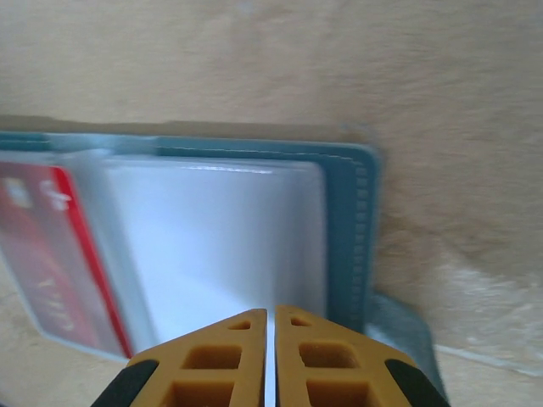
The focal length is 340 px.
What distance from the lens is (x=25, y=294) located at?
0.143m

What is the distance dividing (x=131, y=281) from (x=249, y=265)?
1.90 inches

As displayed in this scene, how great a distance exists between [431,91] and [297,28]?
0.030 meters

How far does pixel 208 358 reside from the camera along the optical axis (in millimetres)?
73

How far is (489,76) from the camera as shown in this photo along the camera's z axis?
6.1 cm

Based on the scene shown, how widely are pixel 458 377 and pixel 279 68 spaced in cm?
9.6

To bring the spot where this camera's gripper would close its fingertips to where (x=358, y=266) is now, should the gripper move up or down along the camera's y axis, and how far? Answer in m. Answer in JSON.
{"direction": "up", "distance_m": 0.017}

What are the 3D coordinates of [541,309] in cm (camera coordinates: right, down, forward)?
(6.3, 2.5, 7.6)

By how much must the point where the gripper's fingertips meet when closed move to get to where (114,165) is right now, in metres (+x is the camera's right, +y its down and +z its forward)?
(-0.046, -0.044, 0.003)

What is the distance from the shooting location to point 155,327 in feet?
0.404

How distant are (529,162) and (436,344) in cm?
5.4

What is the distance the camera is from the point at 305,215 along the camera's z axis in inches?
3.18

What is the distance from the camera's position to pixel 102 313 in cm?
12.8

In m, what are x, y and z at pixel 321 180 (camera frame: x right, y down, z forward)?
(0.012, -0.005, 0.076)

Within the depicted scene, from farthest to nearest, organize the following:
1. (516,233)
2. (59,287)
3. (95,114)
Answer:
(59,287)
(95,114)
(516,233)

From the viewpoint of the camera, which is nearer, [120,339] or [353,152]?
[353,152]

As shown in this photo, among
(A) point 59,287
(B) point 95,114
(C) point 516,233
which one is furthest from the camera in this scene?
(A) point 59,287

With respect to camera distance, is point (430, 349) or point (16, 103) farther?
point (16, 103)

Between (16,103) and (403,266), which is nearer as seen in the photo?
(403,266)

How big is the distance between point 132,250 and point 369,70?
0.088 meters

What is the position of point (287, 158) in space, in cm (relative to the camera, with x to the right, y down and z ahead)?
(0.4, -1.0, 8.0)

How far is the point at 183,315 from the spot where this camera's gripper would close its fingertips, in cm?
3.7

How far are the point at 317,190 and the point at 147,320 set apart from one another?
87 millimetres

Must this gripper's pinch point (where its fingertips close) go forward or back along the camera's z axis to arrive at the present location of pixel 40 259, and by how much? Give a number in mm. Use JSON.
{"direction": "forward", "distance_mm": 32}

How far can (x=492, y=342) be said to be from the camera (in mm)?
84

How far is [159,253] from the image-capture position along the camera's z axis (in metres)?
0.105

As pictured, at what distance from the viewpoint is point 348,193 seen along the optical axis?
0.253ft
